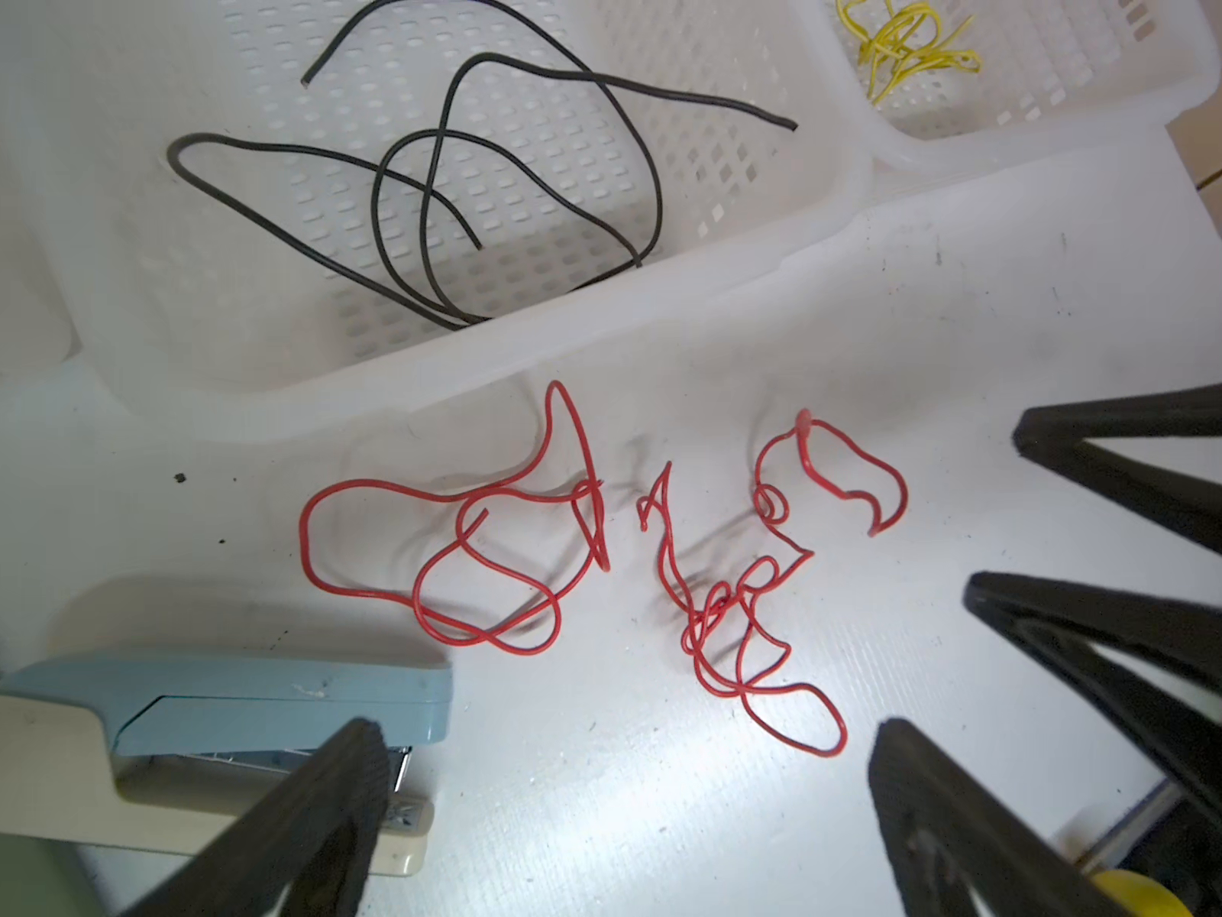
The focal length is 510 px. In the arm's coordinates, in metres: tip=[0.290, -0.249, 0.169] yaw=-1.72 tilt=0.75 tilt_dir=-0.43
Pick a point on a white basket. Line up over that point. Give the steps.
White basket: pixel (1093, 68)
Spot straight below the gripper: (542, 659)
Offset right in the image ≈ 0.309 m
Offset up in the image ≈ 0.315 m
Image right, in the arm's axes = (cos(yaw), sin(yaw)) = (cos(-1.72), sin(-1.72)) = (-0.149, -0.989)
Image up, in the arm's axes = (-sin(yaw), cos(yaw)) = (0.989, -0.149)
Move = offset right × image right + offset up × image up = 0.309 × (-0.149, -0.989) + 0.315 × (0.989, -0.149) = (0.265, -0.353) m
New position = tip + move = (0.290, -0.249) + (0.265, -0.353) = (0.555, -0.602) m
Length of the move = √(0.265² + (-0.353)²) = 0.441 m
Lined up to begin with (within 0.02 m)? 0.441 ≥ 0.02, so no
